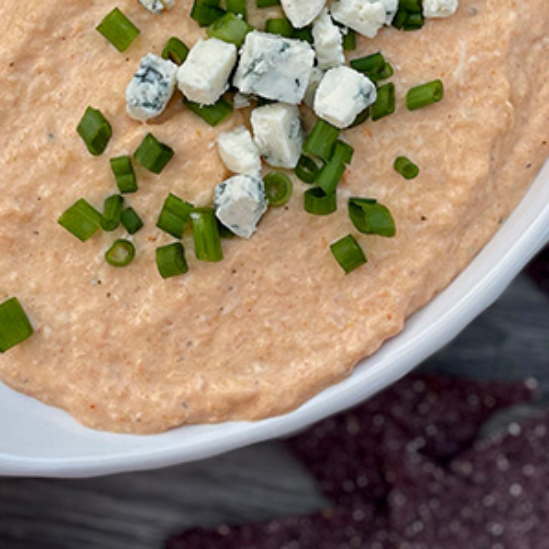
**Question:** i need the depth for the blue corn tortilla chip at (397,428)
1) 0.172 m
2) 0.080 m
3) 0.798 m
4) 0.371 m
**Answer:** 4

